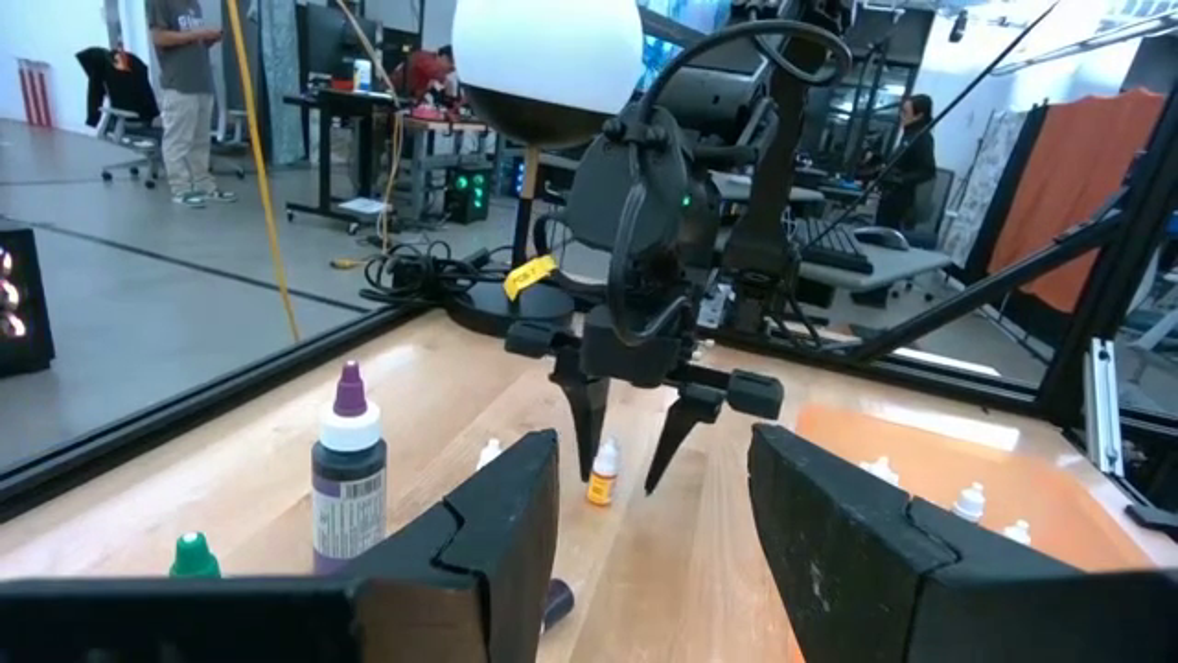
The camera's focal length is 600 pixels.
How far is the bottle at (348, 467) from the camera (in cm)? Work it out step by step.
Real span ≈ 3.2 cm
Edge pixels: (313, 467), (385, 467)
Apparent span = 385 − 313 = 72 px
Distance from the camera = focal length × real span / apparent span = 600 × 3.2 / 72 = 26.7 cm
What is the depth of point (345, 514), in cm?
28.1
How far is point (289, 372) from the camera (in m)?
0.50
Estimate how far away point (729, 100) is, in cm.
35.9
